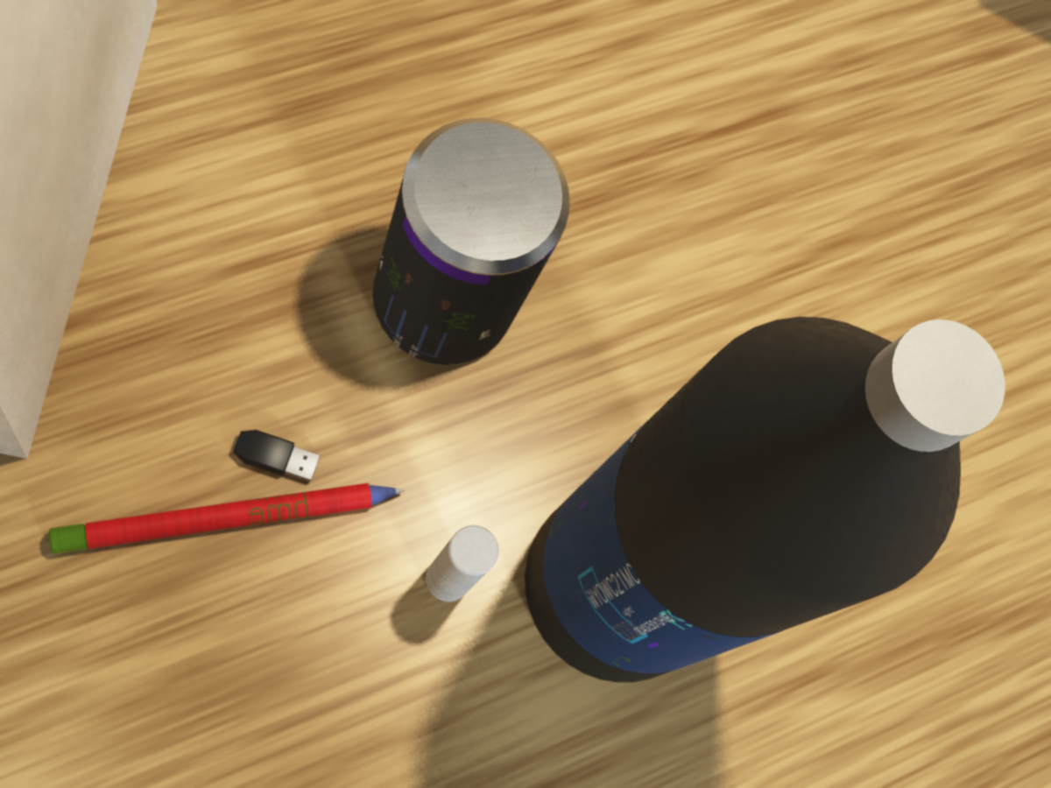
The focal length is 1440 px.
> How far is the cylinder @ [462, 563] away from the USB stick @ [275, 454], in centimetres? No need to be exact. Answer in a sentence.
The distance from the cylinder @ [462, 563] to the USB stick @ [275, 454] is 11 cm.
> Estimate the distance between the camera and the can @ [468, 239]. Measure in centimetres. No need to be exact. Answer in a sentence.
The distance between the lens and the can @ [468, 239] is 55 cm.
> What is the distance between the camera and the USB stick @ [275, 454], in centimetres? No need to be exact. Answer in a sentence.
The z-distance from the camera to the USB stick @ [275, 454] is 62 cm.
> What's the camera's distance to the spot at pixel [65, 216], in centimetres? No need to be exact. Answer in a sentence.
The camera sees the spot at pixel [65, 216] at a depth of 58 cm.
> Which object, the spot at pixel [944, 636] or the cylinder @ [462, 563], has more distance to the camera? Answer in a sentence.
Of the spot at pixel [944, 636] and the cylinder @ [462, 563], the one farther from the camera is the spot at pixel [944, 636].
> How far do you reckon the can @ [468, 239] is from the pen @ [216, 517], in centimetres? No need to be exact. Answer in a sentence.
The segment joining the can @ [468, 239] and the pen @ [216, 517] has a length of 17 cm.
> Where along the depth axis is the pen @ [216, 517], counting from the camera, in centimetres? No need to be exact. Answer in a sentence.
In camera coordinates, the pen @ [216, 517] has a depth of 61 cm.
